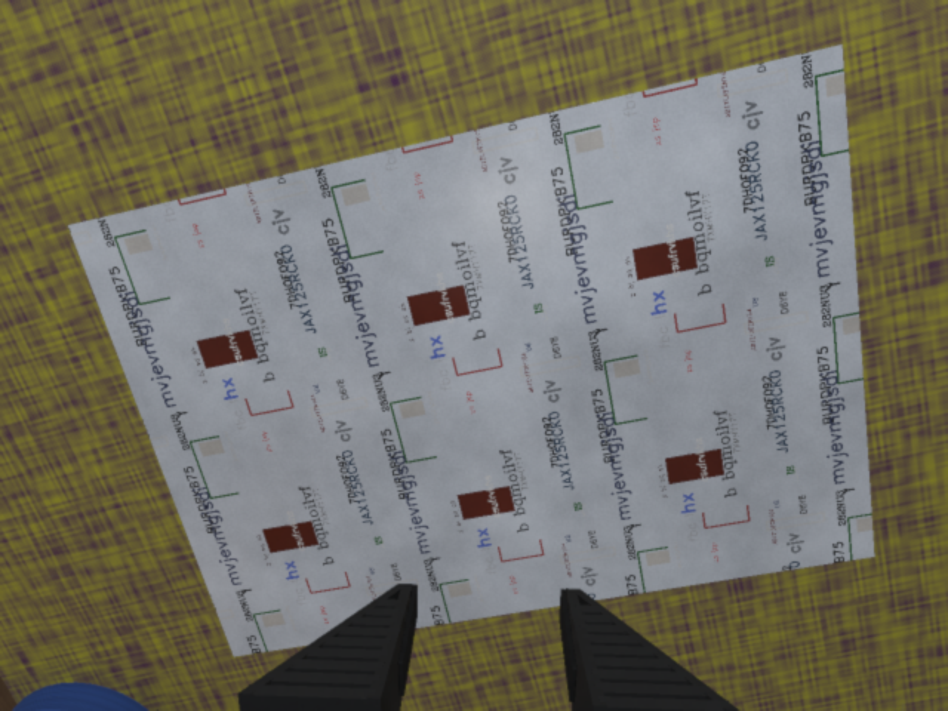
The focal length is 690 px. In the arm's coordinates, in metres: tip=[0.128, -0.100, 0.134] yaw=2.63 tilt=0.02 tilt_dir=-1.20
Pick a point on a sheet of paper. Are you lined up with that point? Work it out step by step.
Sheet of paper: pixel (510, 359)
Going straight down, the gripper lands at: (495, 421)
Gap right in the picture: about 0.005 m
Gap up in the picture: about 0.027 m
Picture right, in the arm's axes = (cos(yaw), sin(yaw)) = (cos(2.63), sin(2.63)) = (-0.872, 0.490)
Picture up, in the arm's axes = (-sin(yaw), cos(yaw)) = (-0.490, -0.872)
Move = gap right * picture right + gap up * picture up = 0.005 * (-0.872, 0.490) + 0.027 * (-0.490, -0.872) = (-0.018, -0.021) m
New position = tip + move = (0.128, -0.100) + (-0.018, -0.021) = (0.110, -0.121) m
Distance to move = sqrt((-0.018)^2 + (-0.021)^2) = 0.028 m
Lined up (within 0.02 m)? 0.028 >= 0.02, so no
